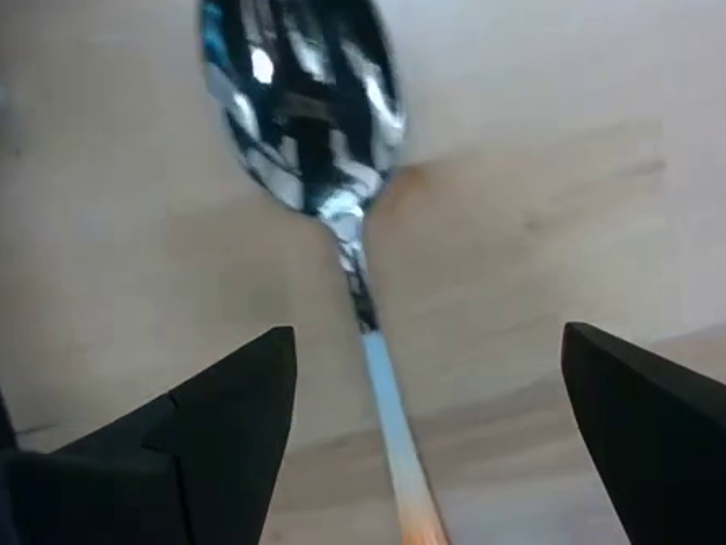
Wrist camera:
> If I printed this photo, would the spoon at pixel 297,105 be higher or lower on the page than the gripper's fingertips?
higher
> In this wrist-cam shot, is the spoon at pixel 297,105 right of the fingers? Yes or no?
no
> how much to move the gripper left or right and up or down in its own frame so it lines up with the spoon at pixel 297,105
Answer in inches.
left: 1.0 in, up: 1.9 in
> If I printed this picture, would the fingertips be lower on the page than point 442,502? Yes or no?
no
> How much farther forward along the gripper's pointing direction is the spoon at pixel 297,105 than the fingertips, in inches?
0.4 in
